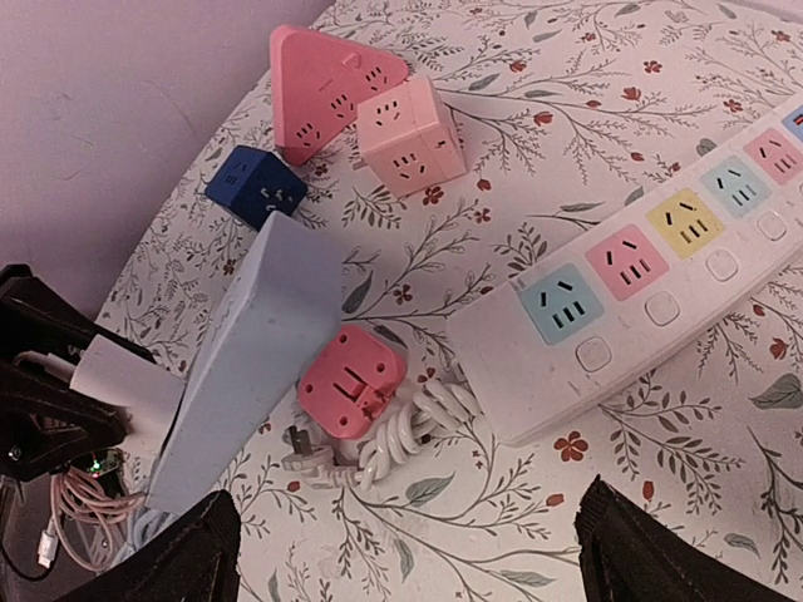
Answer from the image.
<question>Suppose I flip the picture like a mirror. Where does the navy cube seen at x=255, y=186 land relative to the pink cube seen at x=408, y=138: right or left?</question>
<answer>Right.</answer>
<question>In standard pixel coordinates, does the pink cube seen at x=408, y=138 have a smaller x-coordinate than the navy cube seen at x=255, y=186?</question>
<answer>No.</answer>
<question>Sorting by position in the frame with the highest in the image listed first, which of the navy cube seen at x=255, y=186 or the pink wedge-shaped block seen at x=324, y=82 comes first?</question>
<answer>The pink wedge-shaped block.</answer>
